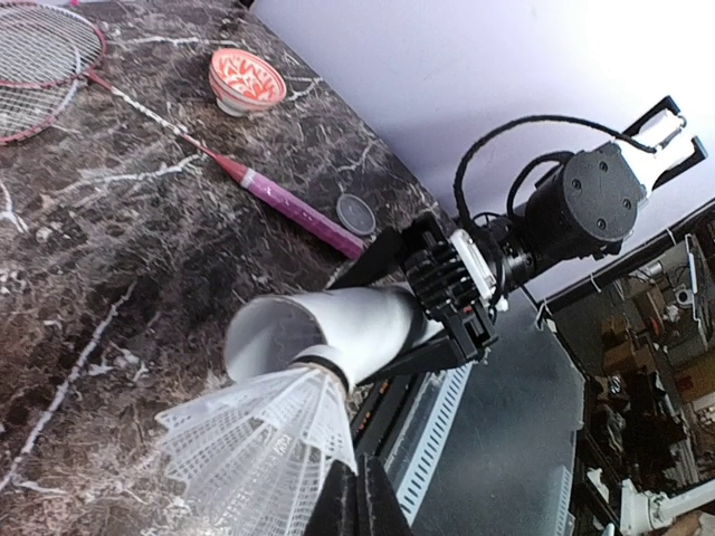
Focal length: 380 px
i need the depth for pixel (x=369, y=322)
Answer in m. Its depth is about 0.208 m.
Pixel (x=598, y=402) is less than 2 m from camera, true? no
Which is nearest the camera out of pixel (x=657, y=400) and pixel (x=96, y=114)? Pretty sure it's pixel (x=96, y=114).
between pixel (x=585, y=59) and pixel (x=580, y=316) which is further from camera It's pixel (x=580, y=316).
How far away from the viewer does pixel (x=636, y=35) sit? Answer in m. Roughly 0.463 m from the viewpoint.
